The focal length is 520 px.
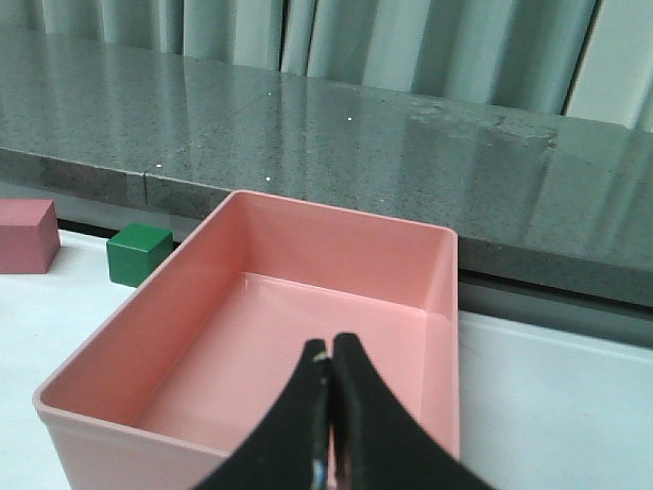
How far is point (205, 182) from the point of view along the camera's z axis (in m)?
0.577

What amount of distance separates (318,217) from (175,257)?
0.162m

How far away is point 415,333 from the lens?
0.530m

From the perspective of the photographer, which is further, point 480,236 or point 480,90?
point 480,90

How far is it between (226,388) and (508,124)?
2.274ft

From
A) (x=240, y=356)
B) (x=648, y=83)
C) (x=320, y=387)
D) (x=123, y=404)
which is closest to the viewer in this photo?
(x=320, y=387)

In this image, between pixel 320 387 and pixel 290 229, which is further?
pixel 290 229

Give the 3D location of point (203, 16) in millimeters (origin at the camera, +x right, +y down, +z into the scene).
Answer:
(-230, -426, 973)

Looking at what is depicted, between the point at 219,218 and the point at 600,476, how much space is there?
0.387 meters

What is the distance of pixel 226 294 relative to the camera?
1.808ft

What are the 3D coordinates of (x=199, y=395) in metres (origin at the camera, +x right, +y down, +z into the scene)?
(-0.104, 0.123, 0.431)

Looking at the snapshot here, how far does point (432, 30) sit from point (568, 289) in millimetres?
603

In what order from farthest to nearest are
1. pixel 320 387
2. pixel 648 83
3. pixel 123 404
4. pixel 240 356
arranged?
pixel 648 83
pixel 240 356
pixel 123 404
pixel 320 387

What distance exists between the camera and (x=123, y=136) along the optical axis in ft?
2.185

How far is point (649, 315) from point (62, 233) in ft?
2.194

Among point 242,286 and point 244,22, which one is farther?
point 244,22

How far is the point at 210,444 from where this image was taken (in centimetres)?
39.1

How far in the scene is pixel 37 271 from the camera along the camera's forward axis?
57.8 centimetres

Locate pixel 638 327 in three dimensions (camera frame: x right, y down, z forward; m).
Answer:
(0.322, 0.085, 0.538)

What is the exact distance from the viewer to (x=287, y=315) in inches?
21.16

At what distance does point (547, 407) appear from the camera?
0.462 metres

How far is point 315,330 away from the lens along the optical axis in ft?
1.711

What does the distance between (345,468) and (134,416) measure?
1.189 ft
